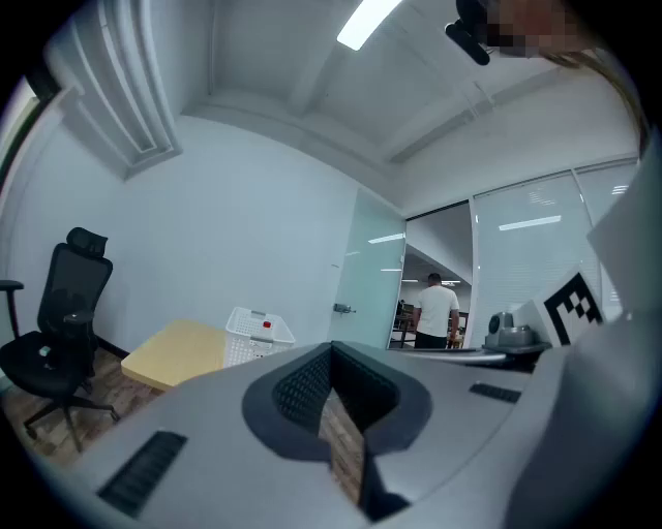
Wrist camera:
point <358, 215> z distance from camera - 6ft
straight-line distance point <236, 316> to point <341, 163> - 7ft
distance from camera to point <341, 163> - 6ft
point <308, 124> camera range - 5ft
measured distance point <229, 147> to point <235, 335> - 5ft
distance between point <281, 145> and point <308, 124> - 2ft
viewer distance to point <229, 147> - 4ft
